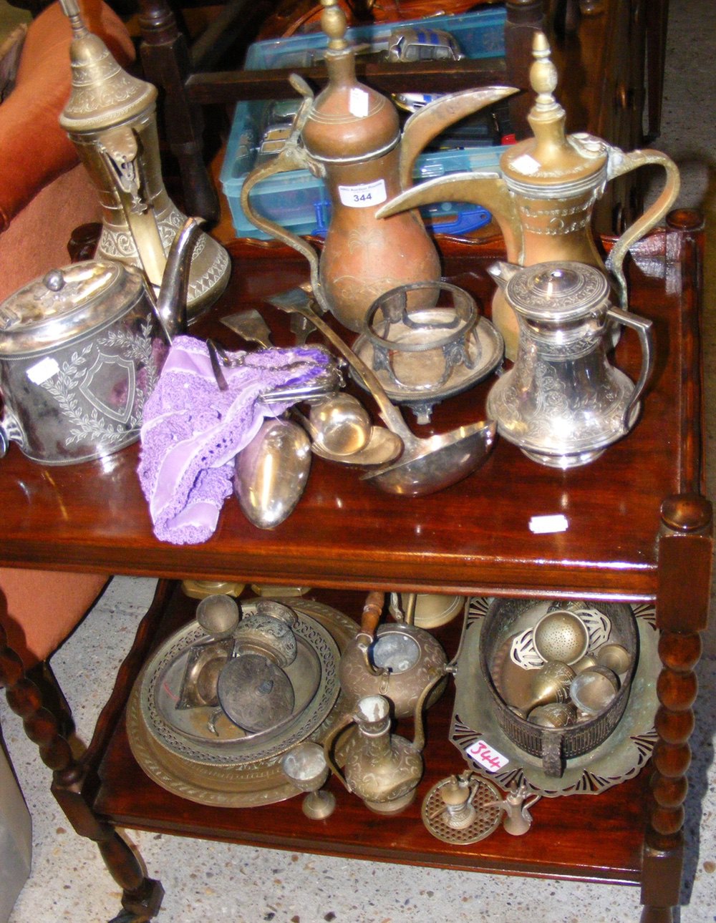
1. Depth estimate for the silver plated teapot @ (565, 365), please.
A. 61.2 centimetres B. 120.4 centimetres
B
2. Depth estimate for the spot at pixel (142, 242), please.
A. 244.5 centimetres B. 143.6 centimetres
B
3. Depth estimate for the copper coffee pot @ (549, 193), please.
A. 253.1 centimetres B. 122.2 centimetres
B
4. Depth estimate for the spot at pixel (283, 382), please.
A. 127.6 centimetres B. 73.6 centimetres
A
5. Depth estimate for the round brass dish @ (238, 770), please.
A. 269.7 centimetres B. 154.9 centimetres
B
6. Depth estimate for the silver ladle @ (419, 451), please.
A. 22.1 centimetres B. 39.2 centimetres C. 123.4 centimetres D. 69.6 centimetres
C
